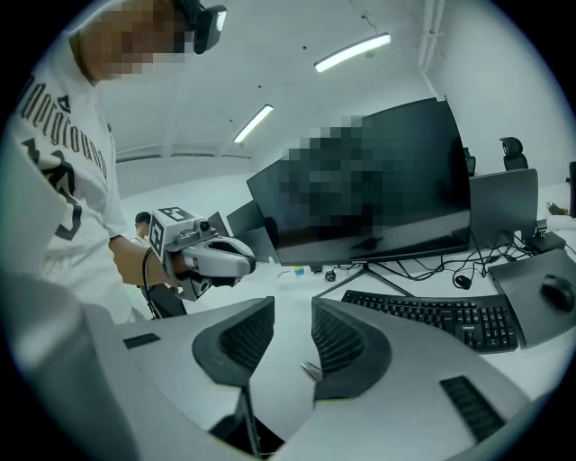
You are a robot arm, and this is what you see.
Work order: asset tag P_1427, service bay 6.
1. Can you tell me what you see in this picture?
My open gripper jaws are over a white desk with a monitor, a black keyboard, a mouse and tangled cables, while a person in a white T-shirt stands at the left with a white handheld device.
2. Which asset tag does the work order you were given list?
P_1427
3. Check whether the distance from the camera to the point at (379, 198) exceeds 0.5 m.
No.
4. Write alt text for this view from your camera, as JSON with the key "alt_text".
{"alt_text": "Fisheye view past two dark gripper jaws toward an office desk, with a person in a white printed T-shirt on the left"}
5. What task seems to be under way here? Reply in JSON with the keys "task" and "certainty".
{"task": "handling something on a desk with handheld grippers, possibly the small object between the jaws", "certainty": "low"}
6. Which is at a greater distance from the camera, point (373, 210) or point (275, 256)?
Point (275, 256).
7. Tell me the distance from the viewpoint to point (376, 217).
0.305 m.
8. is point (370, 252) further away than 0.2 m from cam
Yes.
